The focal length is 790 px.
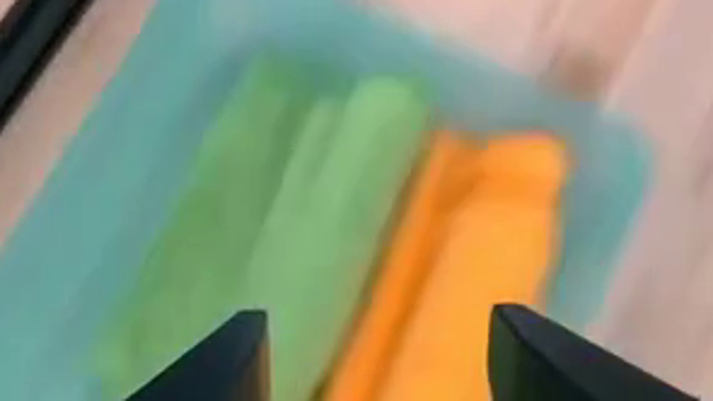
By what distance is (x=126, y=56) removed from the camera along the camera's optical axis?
1.125 ft

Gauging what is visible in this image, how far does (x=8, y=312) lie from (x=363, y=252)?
0.149 meters

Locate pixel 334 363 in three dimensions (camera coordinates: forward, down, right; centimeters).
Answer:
(28.4, 5.9, -0.8)

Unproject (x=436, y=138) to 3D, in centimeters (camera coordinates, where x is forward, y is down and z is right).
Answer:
(31.4, -2.4, 3.1)

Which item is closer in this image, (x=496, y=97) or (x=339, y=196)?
(x=339, y=196)

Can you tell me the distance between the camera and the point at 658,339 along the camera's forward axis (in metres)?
0.327

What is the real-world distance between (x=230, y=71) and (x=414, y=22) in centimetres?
8.6

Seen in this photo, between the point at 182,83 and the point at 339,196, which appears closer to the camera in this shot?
the point at 339,196

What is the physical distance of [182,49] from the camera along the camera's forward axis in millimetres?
346

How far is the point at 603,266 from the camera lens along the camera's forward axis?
0.334m

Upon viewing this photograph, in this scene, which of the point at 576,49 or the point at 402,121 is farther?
the point at 576,49

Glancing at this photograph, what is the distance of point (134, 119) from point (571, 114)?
0.191 m

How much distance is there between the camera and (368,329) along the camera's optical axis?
0.949ft

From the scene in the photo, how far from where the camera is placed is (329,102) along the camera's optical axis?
0.303 metres

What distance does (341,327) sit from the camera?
28.1 cm

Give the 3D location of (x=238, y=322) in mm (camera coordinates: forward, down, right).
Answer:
(99, 16, -15)

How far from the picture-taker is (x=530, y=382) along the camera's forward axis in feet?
0.296

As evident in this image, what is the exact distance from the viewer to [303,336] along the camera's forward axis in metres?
0.272

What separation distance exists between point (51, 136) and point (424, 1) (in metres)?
0.177

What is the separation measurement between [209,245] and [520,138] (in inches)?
4.99

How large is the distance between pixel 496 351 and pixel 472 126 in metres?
0.251
